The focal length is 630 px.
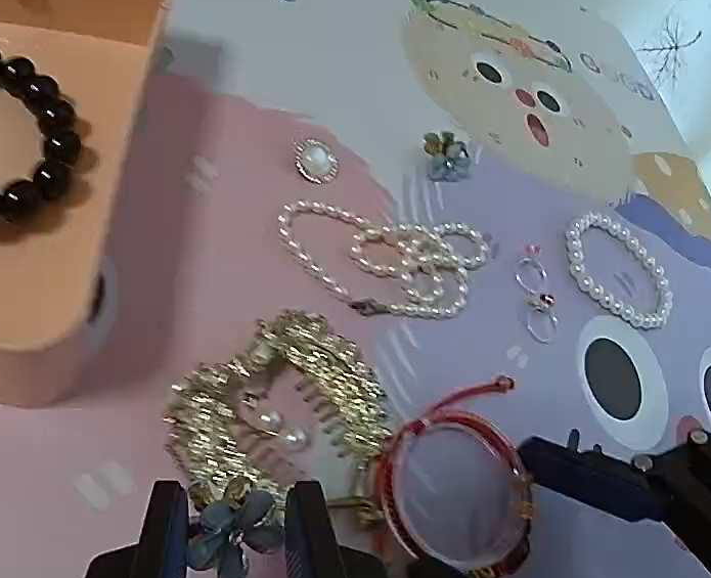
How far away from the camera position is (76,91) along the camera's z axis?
22.9cm

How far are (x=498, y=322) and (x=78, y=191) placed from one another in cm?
17.5

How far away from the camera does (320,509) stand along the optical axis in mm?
109

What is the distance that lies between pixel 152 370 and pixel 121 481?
3.7cm

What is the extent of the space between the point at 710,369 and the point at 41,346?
0.342 m

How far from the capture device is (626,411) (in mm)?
274

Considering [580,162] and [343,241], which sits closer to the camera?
[343,241]

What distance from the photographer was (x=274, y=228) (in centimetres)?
23.7

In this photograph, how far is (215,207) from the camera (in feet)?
0.757

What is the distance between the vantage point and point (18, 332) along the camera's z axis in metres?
0.175

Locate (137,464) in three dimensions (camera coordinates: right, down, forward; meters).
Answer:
(-0.064, 0.052, 0.173)

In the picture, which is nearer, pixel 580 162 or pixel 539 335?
pixel 539 335

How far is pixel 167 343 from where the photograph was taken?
19.7 cm

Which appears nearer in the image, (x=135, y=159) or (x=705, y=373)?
(x=135, y=159)

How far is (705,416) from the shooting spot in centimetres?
30.2

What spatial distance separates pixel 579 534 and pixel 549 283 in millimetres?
115

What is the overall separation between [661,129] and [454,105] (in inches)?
8.88

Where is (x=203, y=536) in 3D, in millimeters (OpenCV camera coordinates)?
(-30, 51, 120)

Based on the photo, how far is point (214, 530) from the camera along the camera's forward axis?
12.1 centimetres

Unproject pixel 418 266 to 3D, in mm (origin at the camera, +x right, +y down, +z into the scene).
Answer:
(26, -9, 257)

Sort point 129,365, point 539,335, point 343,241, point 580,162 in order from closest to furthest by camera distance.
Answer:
point 129,365 < point 343,241 < point 539,335 < point 580,162

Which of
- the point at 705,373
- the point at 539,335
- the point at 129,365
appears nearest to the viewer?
the point at 129,365

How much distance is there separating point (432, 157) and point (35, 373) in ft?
0.679
